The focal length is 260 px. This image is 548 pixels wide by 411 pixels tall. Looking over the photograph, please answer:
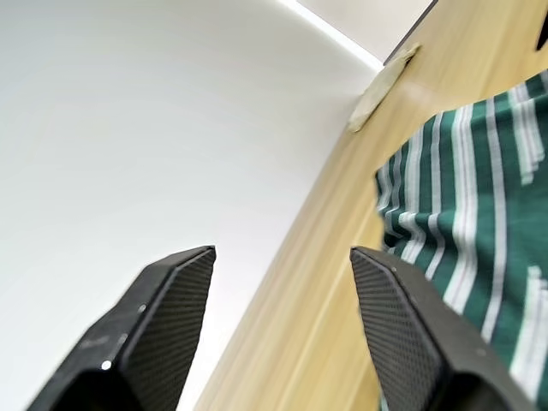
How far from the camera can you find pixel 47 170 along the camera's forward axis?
60.2 centimetres

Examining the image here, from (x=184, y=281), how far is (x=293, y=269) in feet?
1.612

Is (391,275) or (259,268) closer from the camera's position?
(391,275)

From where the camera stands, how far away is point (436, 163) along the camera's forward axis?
22.9 centimetres

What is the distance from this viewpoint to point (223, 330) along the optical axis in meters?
0.660

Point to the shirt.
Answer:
(480, 223)

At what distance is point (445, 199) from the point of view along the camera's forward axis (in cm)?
20.7

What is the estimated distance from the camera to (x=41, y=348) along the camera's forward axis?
54.4 centimetres

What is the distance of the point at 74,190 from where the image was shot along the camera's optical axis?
2.010 ft

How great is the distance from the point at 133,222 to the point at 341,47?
2.826 ft

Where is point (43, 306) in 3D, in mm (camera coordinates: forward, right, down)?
(556, -505, 178)

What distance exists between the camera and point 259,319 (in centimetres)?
57.0

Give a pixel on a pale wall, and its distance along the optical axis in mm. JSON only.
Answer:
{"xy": [129, 128], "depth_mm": 672}

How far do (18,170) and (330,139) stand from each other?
81.4cm

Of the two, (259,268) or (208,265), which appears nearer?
(208,265)

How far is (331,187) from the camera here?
2.060 feet

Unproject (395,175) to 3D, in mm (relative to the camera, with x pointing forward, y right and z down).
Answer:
(277, 126, -52)

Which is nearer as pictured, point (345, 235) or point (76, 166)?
point (345, 235)

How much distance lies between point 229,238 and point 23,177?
48.2 centimetres
